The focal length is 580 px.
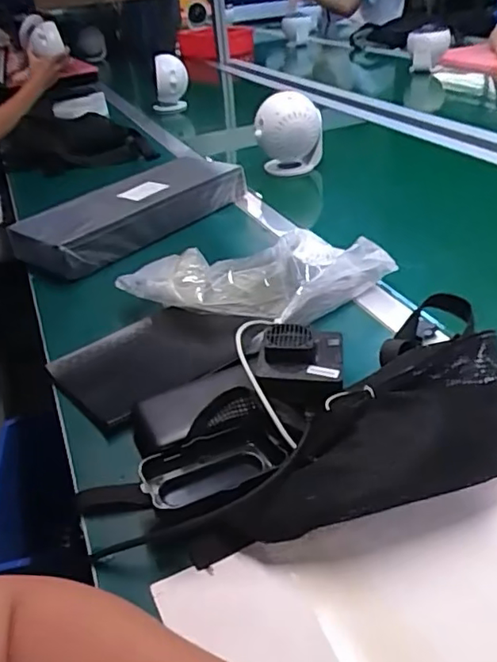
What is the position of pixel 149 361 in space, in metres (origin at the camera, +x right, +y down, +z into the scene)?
(-0.102, 0.031, 0.591)

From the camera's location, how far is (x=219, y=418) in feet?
1.577

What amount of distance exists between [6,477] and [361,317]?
1209 mm

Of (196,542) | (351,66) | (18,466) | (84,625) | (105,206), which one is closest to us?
(84,625)

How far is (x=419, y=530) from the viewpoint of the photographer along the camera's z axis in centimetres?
40.0

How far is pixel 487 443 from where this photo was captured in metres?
0.416

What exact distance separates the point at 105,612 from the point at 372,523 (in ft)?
0.633

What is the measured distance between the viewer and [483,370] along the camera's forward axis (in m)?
0.454

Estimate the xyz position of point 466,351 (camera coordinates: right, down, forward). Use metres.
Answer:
(0.172, 0.017, 0.462)

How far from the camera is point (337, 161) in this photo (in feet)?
4.226

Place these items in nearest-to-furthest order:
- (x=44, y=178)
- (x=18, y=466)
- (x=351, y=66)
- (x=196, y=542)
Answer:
(x=196, y=542), (x=44, y=178), (x=18, y=466), (x=351, y=66)

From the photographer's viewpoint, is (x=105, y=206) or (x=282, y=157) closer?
(x=105, y=206)

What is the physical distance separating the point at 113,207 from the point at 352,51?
1768mm

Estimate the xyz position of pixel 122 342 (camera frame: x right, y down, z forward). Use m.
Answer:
(-0.137, 0.013, 0.625)

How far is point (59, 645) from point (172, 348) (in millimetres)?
343

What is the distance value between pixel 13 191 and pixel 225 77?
112.5cm

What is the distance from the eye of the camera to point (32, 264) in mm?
835

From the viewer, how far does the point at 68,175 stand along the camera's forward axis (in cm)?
123.8

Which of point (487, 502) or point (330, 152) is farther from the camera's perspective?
point (330, 152)

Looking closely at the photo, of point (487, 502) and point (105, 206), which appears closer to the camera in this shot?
point (487, 502)

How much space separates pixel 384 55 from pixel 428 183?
4.062 feet

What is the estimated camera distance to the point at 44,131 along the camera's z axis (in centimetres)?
130.1

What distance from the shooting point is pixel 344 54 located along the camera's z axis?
2.349m
